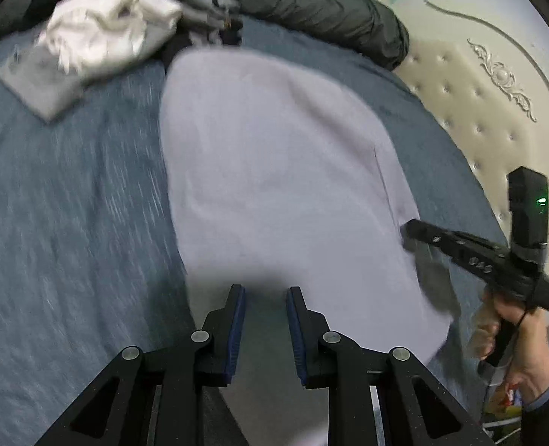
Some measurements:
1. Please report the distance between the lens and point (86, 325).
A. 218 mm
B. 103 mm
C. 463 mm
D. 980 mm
B.
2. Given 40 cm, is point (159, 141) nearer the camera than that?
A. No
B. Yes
B.
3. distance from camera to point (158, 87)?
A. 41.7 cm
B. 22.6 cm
B.
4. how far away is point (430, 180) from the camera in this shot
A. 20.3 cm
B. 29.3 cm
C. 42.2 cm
C.
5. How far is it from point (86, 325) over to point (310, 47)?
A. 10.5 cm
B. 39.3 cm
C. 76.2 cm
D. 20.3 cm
C.
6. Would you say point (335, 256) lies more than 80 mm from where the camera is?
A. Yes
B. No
A.
